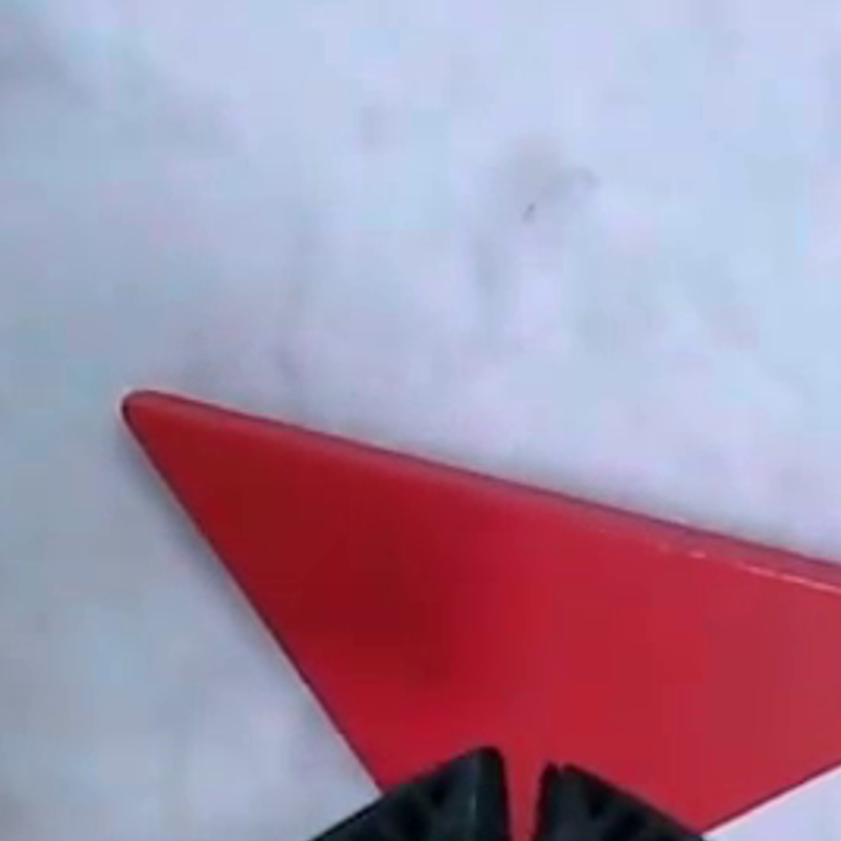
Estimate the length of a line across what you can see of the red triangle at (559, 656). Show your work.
Physical size ≈ 3.5 cm
Edge pixels: (516, 830), (598, 506)
Size in pixels = √((598 - 516)² + (830 - 506)²) = 334 px
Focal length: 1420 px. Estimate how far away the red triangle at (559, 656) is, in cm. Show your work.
Distance from the camera = focal length · physical size / size in pixels = 1420 · 3.5 / 334 = 14.9 cm
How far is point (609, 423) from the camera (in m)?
0.141
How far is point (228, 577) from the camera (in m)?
0.150
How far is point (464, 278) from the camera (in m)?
0.137
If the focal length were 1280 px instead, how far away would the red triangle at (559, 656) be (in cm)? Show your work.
Distance from the camera = focal length · physical size / size in pixels = 1280 · 3.5 / 334 = 13.4 cm
